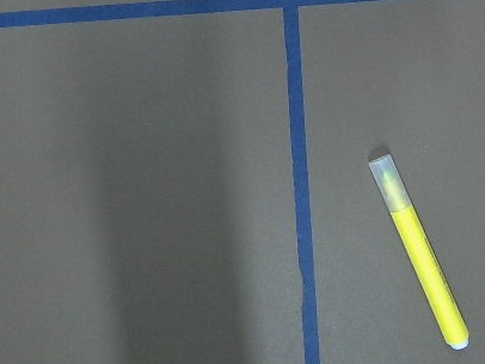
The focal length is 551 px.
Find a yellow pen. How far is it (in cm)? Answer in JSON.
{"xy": [419, 254], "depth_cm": 36.6}
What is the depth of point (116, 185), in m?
0.374
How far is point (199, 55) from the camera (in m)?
0.371
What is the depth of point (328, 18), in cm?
36.8
